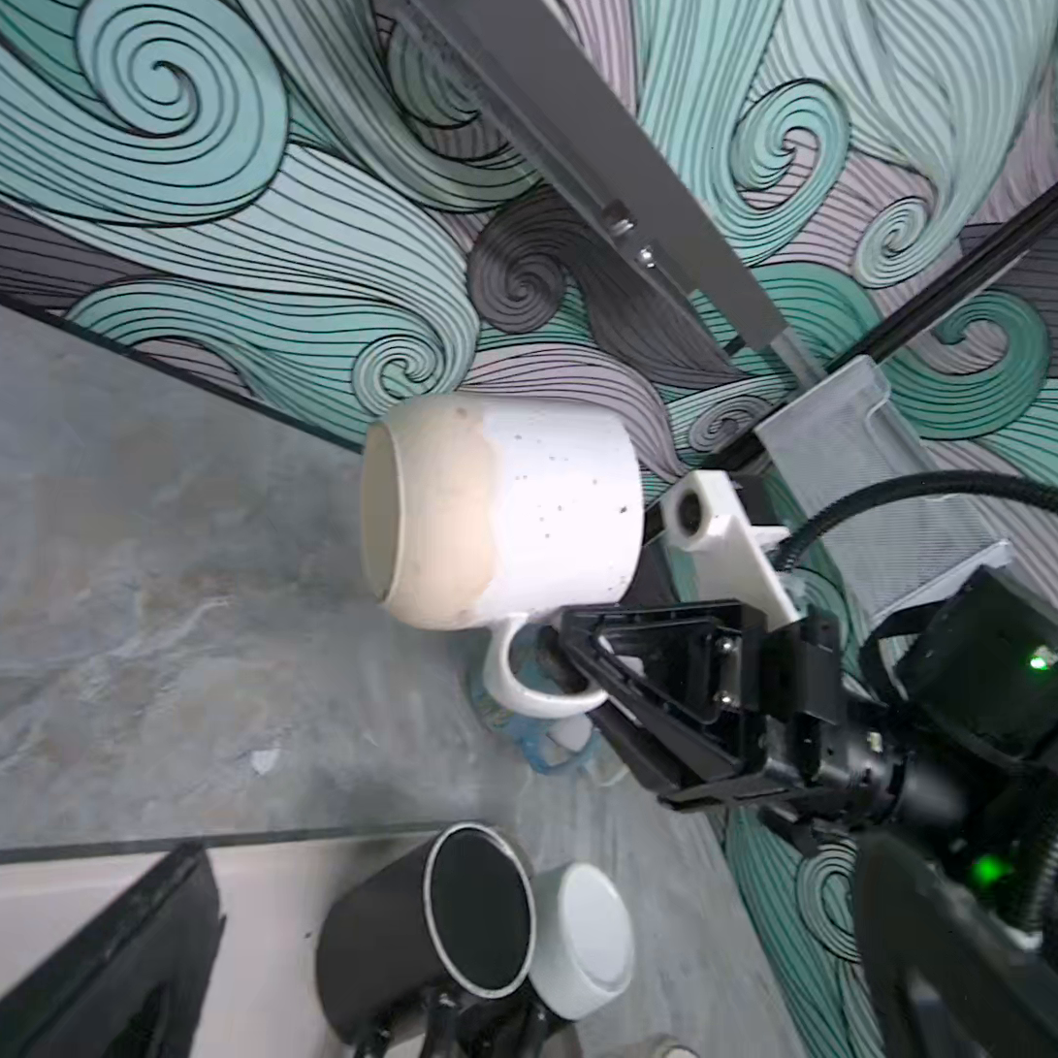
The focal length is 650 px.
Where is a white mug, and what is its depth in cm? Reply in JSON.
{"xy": [502, 486], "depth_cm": 23.0}
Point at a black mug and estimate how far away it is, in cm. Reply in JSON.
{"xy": [425, 939], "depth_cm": 32.0}
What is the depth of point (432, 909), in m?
0.329
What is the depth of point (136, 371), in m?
0.526
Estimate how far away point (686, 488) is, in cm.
32.3
